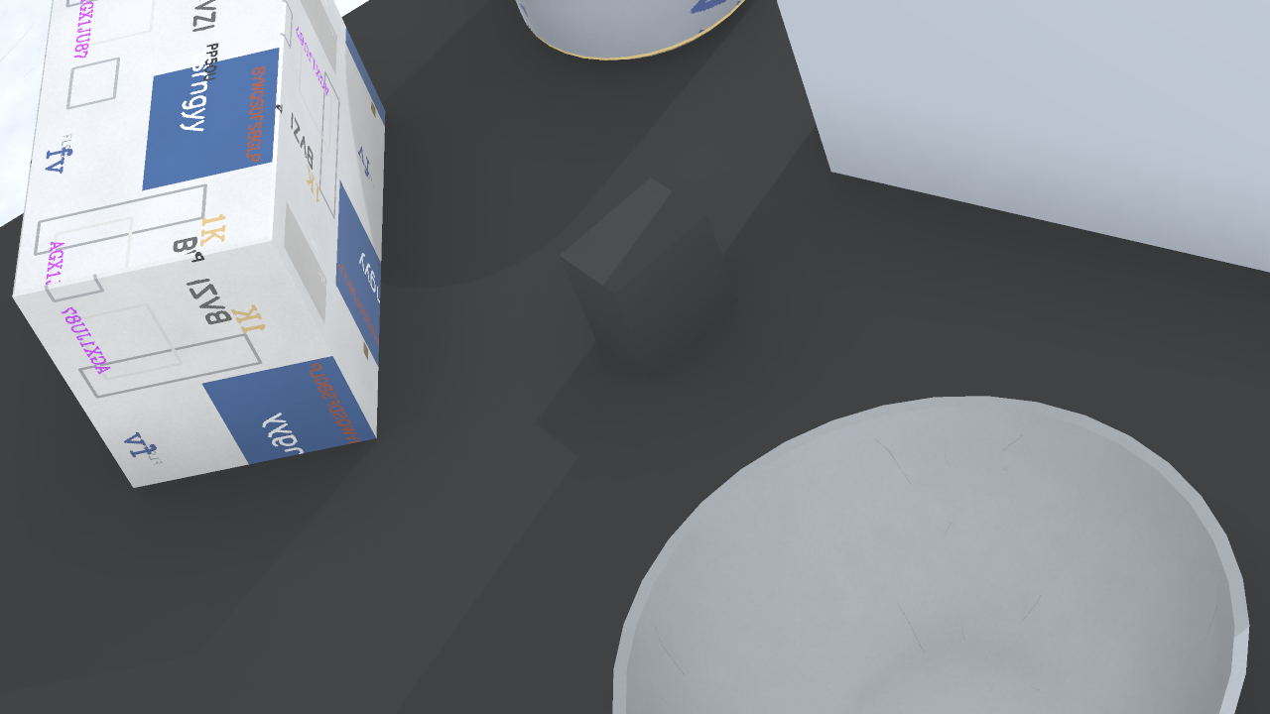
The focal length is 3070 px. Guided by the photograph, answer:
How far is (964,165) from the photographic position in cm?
77.6

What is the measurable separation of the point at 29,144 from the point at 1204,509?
1.398 m

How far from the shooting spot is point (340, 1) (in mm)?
1956

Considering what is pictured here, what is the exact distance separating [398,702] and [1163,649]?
0.605 ft

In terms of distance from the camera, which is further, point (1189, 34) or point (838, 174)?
point (838, 174)

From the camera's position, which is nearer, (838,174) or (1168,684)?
(1168,684)

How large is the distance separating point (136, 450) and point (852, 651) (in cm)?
20.3

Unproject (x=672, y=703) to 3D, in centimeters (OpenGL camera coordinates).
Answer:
(0.8, -7.6, -67.7)

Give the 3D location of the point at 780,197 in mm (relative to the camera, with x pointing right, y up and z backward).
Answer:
(38, 42, -807)

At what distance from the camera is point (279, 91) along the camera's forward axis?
76.6cm

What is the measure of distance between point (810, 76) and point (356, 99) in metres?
0.134

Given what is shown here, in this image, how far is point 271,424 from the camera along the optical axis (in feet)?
2.570

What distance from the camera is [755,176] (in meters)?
0.814

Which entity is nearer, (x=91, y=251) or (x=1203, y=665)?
(x=1203, y=665)

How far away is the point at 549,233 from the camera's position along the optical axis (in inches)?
32.33

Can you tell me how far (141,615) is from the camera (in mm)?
773

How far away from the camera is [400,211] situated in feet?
2.762

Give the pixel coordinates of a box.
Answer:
[206,229]
